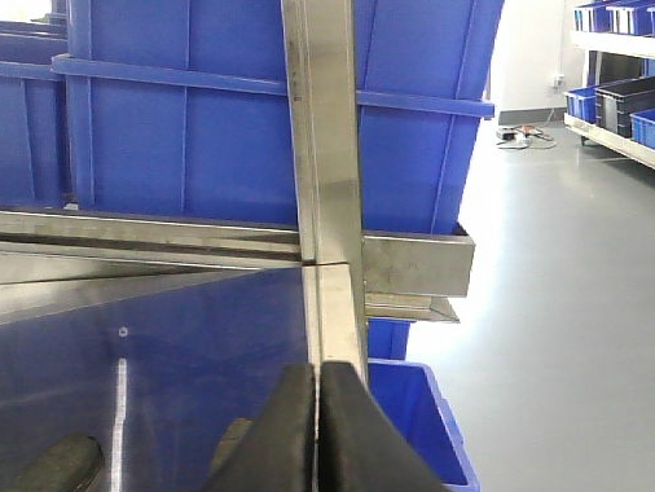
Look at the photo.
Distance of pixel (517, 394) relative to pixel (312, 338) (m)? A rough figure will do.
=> 1.6
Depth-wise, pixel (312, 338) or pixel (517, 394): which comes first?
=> pixel (312, 338)
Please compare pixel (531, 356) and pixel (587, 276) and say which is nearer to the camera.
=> pixel (531, 356)
